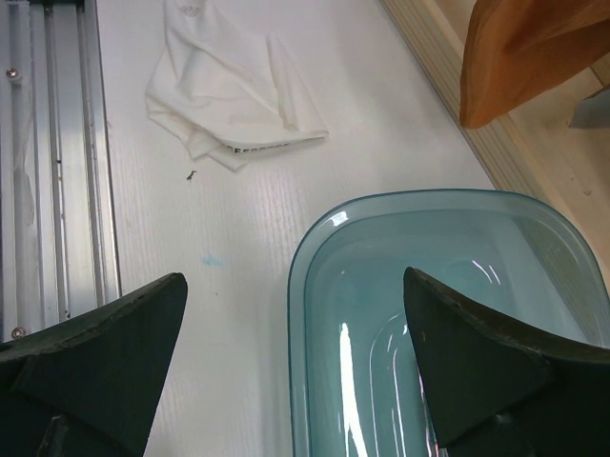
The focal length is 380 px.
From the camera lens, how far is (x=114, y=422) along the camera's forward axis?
95mm

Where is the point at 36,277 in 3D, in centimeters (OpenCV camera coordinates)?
(-22.7, 3.9, 31.3)

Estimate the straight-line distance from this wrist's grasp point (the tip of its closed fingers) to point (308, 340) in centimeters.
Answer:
15.2

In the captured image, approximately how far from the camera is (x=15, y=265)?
312 mm

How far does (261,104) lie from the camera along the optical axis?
38.0cm

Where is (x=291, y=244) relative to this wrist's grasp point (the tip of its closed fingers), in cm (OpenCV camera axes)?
(-1.0, -0.7, 20.8)

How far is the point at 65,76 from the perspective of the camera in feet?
1.20

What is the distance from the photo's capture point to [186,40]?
380mm

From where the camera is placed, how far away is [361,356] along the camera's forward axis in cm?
34.0

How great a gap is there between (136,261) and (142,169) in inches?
3.44

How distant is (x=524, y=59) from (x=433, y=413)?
269 mm

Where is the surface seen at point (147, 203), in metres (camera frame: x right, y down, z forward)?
(-0.147, -0.026, 0.345)

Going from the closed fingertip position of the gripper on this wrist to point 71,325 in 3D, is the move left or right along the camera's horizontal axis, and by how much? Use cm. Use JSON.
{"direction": "left", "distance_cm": 5.3}

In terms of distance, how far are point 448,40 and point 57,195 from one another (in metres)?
0.41

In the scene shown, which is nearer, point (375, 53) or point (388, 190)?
point (388, 190)

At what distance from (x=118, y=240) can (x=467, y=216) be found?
0.995ft

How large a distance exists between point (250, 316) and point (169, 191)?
0.454 feet

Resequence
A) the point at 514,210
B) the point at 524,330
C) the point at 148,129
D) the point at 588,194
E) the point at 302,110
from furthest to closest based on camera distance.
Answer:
the point at 588,194, the point at 302,110, the point at 148,129, the point at 514,210, the point at 524,330

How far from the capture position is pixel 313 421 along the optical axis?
0.32 metres

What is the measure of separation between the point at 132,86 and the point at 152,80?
0.066 ft

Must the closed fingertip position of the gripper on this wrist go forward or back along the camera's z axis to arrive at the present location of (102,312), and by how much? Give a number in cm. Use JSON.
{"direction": "back", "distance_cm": 4.9}

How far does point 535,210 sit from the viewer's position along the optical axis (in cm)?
30.5

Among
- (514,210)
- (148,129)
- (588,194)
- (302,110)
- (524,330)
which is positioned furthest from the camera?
(588,194)

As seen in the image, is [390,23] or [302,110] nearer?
[302,110]

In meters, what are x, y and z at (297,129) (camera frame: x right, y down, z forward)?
(-0.009, -0.103, 0.383)

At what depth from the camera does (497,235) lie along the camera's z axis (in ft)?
1.13
